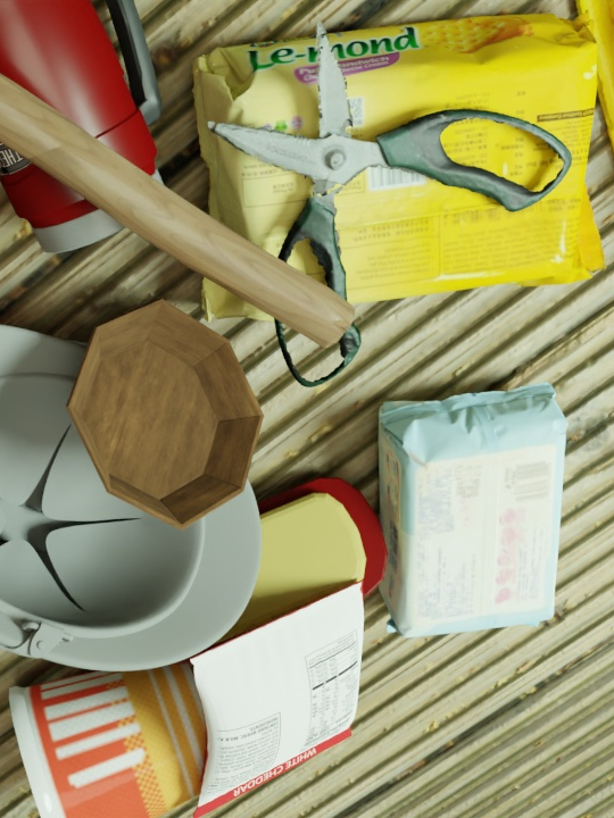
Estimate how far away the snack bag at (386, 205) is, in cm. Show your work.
Endpoints: (199, 151), (590, 151)
True span ~ 22.4 cm
Apparent span = 590 - 199 = 391 px
Focal length ~ 1040 px
Distance from the camera = focal length * true span / apparent span = 1040 * 22.4 / 391 = 59.6 cm
